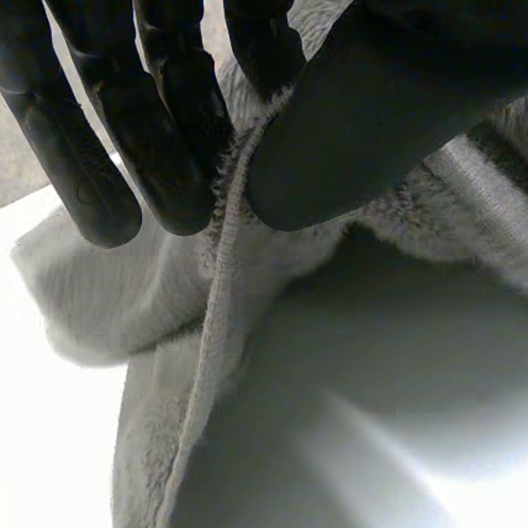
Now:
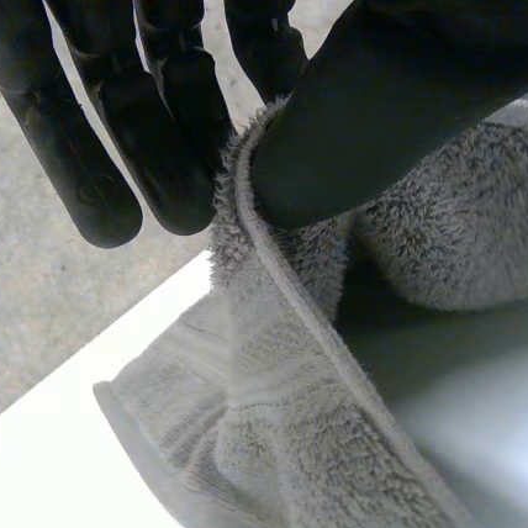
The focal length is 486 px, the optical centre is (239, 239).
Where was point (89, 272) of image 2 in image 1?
[13, 144]
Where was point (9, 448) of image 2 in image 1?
out of view
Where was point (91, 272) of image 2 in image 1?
[15, 145]
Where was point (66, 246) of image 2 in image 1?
out of view
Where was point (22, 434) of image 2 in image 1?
out of view
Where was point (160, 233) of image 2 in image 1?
hidden
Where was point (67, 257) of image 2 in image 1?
out of view
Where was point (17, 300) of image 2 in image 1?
out of view
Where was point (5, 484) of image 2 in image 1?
out of view
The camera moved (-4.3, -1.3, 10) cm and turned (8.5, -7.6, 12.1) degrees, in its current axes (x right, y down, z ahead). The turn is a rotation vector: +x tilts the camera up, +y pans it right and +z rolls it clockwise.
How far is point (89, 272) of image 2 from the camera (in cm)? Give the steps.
Match in image 1: (13, 144)
Lens distortion: small
Without the rotation = (13, 144) rotated by (-8.5, 7.6, -12.1) degrees = (82, 259)
Disparity in y = 259 − 272 = -13 px
Pixels from centre = 259 − 239 = 20 px
Depth = (focal length × move down − pixels from centre × move ahead) ÷ disparity = (486 × (-1.3) − 20 × 10) ÷ (-13) = (-631.8 − 200) ÷ (-13) = -831.8 ÷ (-13) = 64.0 cm
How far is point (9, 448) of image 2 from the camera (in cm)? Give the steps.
Match in image 1: out of view, so can't triangulate
Depth ≈ 49.8 cm
